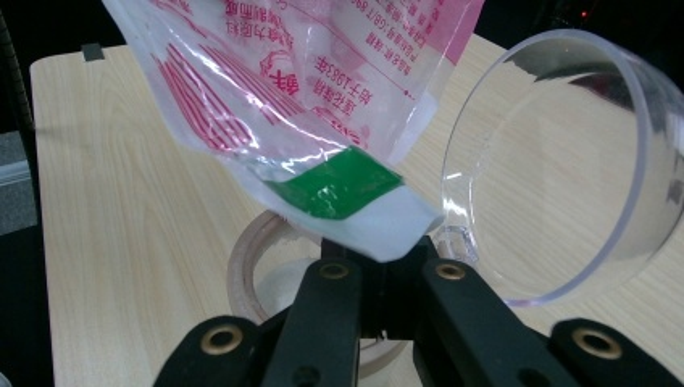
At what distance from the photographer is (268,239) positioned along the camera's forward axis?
5.99 inches

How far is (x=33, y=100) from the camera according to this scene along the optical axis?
0.362 metres

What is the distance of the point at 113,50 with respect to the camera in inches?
17.64

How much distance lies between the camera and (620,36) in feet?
4.607

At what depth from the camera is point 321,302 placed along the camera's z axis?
6.5 cm

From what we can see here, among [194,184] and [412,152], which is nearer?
[194,184]

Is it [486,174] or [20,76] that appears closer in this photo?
[486,174]

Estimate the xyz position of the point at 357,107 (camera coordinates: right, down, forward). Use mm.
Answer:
(7, -37, 149)

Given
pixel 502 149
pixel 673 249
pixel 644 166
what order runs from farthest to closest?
pixel 673 249, pixel 502 149, pixel 644 166

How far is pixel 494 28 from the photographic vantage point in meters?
1.429

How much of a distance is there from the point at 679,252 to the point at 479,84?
27.9cm

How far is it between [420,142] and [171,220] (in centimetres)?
23.6

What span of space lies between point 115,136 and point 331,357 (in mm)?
358

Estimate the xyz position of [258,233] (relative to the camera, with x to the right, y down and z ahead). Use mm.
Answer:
(-35, 17, 150)

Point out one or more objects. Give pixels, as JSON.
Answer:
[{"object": "bag", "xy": [266, 89]}]

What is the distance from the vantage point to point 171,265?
0.782ft

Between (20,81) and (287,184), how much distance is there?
346mm

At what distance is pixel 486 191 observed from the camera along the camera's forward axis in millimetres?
146
